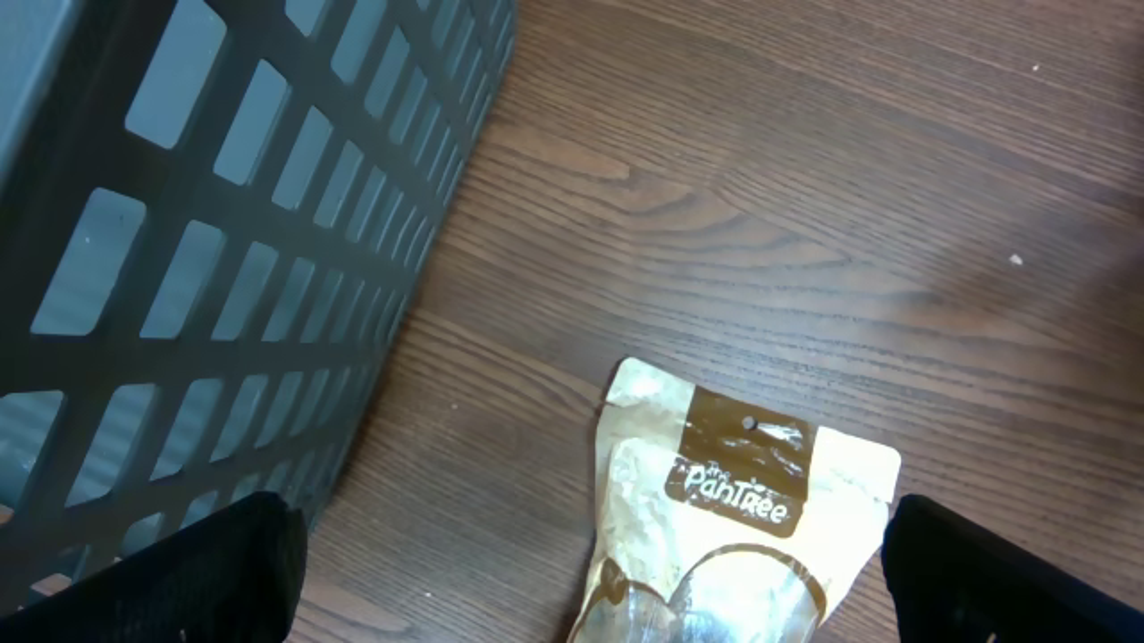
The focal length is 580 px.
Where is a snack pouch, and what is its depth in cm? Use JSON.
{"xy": [744, 493], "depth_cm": 30.0}
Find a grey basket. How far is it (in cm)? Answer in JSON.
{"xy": [240, 133], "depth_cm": 12.3}
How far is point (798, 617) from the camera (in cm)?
29.5
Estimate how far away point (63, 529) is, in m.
0.12
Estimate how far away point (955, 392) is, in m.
0.32
